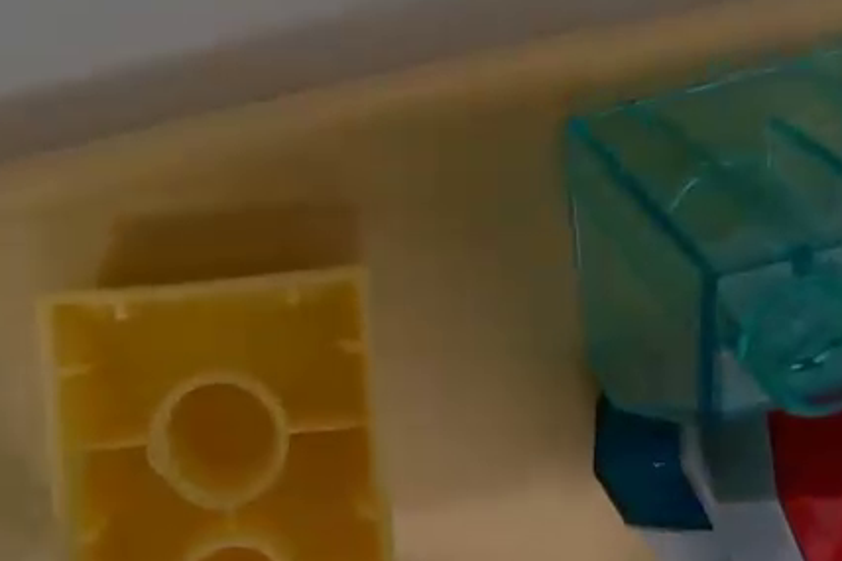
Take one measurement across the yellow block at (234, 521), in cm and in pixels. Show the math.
Actual size ≈ 3.2 cm
Edge pixels: (66, 538), (385, 506)
Size in the image = sqrt((385 - 66)^2 + (538 - 506)^2) = 321 px
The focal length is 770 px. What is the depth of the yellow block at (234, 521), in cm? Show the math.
Distance = focal length * actual size / size in the image = 770 * 3.2 / 321 = 7.7 cm
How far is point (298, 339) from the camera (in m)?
0.08
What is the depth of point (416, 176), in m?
0.08
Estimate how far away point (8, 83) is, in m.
0.07
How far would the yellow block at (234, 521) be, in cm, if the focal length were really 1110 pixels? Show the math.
Distance = focal length * actual size / size in the image = 1110 * 3.2 / 321 = 11.1 cm
